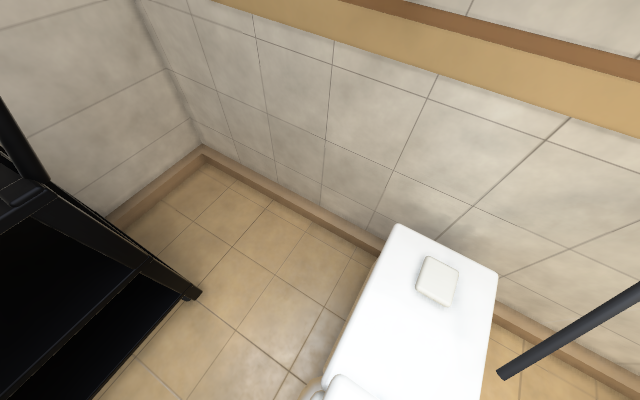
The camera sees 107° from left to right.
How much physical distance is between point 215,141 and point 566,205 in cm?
165.1

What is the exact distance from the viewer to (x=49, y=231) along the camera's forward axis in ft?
2.629

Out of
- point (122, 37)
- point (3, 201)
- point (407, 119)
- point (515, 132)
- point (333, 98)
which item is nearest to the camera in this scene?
point (3, 201)

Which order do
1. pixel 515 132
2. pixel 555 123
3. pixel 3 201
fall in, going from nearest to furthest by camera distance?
pixel 3 201 < pixel 555 123 < pixel 515 132

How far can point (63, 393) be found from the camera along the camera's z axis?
0.829m

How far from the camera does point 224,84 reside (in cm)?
106.3

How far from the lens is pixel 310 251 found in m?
1.333

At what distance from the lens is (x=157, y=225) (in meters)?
1.374

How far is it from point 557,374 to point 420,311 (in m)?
0.922

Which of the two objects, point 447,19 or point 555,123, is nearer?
point 447,19

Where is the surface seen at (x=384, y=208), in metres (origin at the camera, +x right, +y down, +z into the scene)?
(0.300, 0.039, 1.097)

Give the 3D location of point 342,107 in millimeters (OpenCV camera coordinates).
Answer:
(78, -321, 819)

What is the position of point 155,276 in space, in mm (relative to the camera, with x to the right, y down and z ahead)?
(-585, 272, 840)

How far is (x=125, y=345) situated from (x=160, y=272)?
35.6 cm

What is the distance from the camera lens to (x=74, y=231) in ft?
1.786

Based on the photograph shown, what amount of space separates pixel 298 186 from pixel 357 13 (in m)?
0.896

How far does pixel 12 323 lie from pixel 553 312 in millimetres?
1874

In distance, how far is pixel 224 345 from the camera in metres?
1.065

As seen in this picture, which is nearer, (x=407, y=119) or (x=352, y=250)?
(x=407, y=119)

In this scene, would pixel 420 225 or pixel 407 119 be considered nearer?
pixel 407 119

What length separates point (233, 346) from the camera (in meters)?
1.065

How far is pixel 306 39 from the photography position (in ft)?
2.338

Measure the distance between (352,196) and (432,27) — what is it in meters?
0.736
